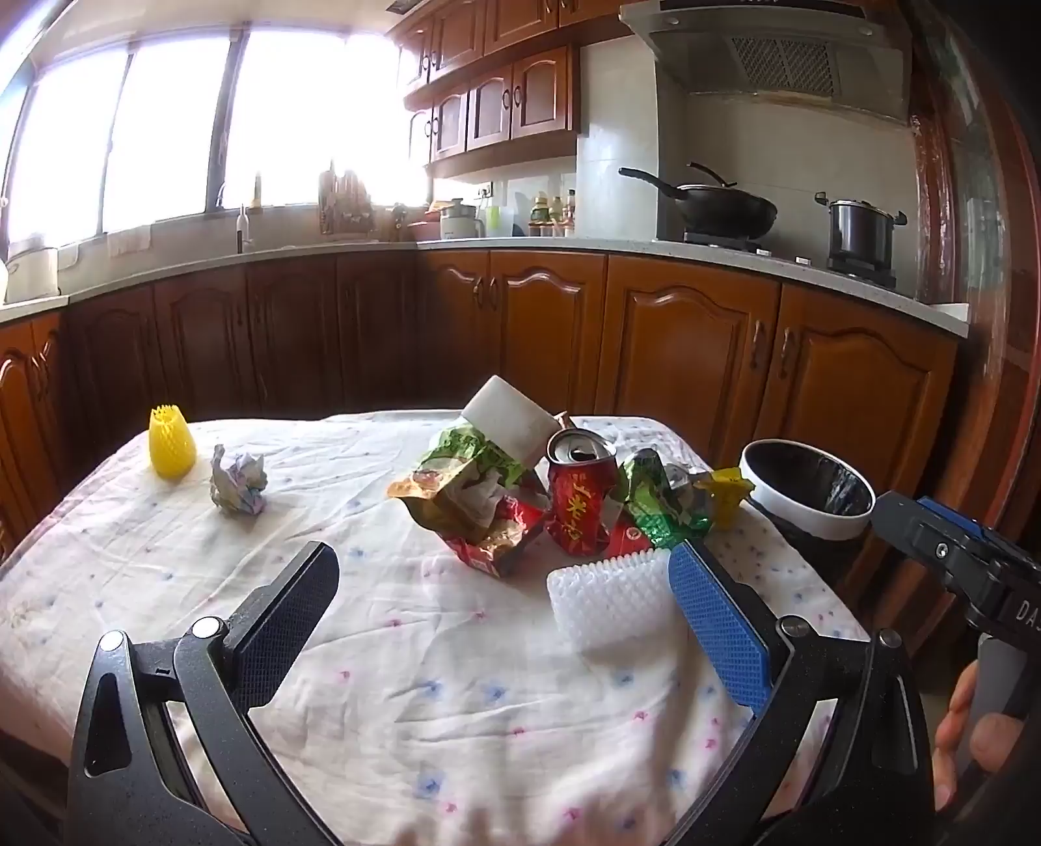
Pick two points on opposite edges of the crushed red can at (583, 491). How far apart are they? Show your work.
True size ≈ 4.5 cm
Edge pixels: (550, 491), (610, 492)
Size in pixels = √((610 − 550)² + (492 − 491)²) = 60 px
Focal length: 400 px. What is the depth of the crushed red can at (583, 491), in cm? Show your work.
Depth = focal length × true size ÷ size in pixels = 400 × 4.5 ÷ 60 = 30.0 cm
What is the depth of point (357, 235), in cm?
157.8
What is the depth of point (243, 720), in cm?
4.1
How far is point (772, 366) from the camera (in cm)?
69.4
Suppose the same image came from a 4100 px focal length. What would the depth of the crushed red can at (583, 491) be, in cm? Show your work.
Depth = focal length × true size ÷ size in pixels = 4100 × 4.5 ÷ 60 = 307.5 cm
